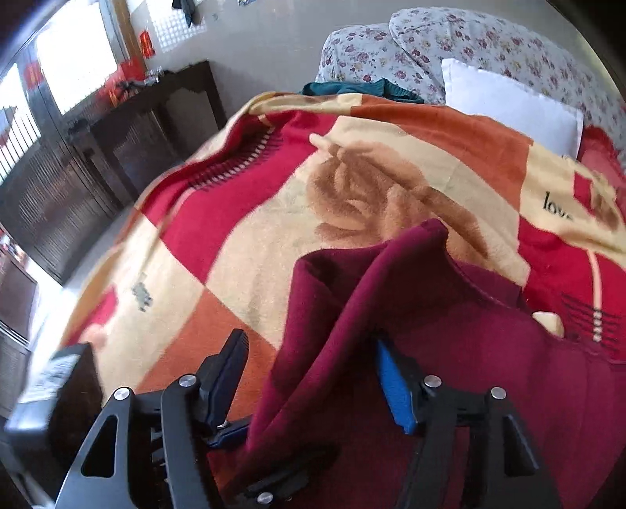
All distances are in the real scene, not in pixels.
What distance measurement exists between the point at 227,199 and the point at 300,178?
2.95 inches

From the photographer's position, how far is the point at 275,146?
0.31 meters

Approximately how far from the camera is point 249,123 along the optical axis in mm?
311

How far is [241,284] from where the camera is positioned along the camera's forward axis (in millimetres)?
176

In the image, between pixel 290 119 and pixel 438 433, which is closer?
pixel 438 433

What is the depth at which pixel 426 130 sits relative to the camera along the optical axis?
0.23 m

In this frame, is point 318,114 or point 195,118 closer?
point 318,114

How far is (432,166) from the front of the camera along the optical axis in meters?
0.20

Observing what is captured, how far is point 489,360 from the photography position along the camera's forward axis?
100 mm

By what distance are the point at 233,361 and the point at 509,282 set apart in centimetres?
17.7

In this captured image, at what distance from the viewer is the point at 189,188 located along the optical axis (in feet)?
0.89

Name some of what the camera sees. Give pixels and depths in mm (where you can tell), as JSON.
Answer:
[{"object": "garment", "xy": [450, 333], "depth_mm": 111}, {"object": "dark cabinet", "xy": [149, 129], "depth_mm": 1500}, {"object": "white pillow", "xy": [509, 102]}, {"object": "teal cloth", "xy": [360, 88], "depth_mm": 443}, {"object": "blanket", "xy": [352, 176], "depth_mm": 206}]

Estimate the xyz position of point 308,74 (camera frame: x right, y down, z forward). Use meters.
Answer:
(-0.003, -0.929, 0.866)

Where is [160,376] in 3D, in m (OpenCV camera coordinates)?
(-0.128, 0.092, 0.165)

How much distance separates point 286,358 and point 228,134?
0.34 metres

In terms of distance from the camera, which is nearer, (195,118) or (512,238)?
(512,238)

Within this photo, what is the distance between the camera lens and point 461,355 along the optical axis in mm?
104

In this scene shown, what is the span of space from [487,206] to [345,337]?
0.676 ft
